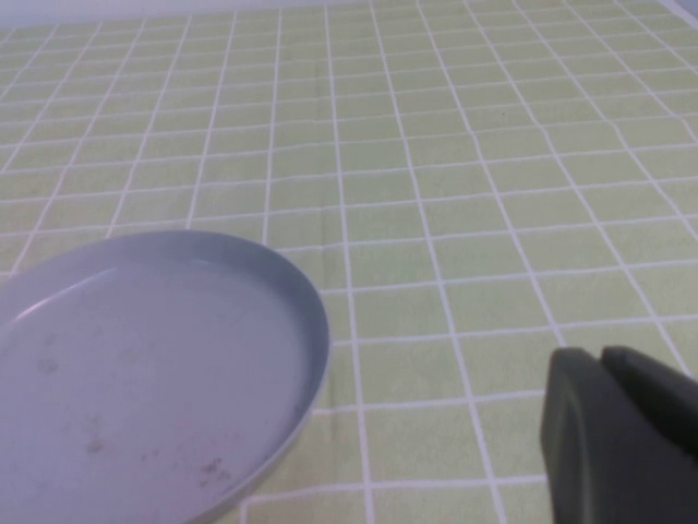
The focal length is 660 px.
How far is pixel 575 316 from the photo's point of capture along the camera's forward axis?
1.146ft

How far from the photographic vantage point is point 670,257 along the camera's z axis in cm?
38.2

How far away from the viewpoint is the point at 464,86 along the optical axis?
0.560m

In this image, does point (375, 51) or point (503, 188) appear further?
point (375, 51)

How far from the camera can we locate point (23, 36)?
2.341 feet

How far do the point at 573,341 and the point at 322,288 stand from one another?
0.137 meters

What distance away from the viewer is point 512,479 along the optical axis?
27.9 centimetres

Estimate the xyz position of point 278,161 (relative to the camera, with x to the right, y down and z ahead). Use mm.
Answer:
(-50, -85, 485)

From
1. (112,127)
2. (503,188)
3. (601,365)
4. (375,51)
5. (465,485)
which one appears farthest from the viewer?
(375,51)

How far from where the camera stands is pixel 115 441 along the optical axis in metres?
0.297

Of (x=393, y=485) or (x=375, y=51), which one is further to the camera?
(x=375, y=51)

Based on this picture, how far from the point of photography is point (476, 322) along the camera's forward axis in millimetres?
349

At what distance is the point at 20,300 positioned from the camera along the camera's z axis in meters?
0.362

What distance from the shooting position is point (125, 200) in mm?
458

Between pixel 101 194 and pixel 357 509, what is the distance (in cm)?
30.2

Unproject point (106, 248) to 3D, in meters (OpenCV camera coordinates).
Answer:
(-0.138, -0.016, 0.383)

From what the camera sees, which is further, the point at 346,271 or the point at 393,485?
the point at 346,271

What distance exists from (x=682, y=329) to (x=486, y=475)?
0.451 ft

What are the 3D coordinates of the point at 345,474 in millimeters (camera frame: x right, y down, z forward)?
(-1, 85, 284)

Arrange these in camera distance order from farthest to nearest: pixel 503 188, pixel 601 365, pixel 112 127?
pixel 112 127, pixel 503 188, pixel 601 365

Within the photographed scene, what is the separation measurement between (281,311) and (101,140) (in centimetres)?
26.9

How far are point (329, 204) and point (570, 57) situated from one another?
0.298 meters

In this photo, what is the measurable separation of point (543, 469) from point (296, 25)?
1.800ft
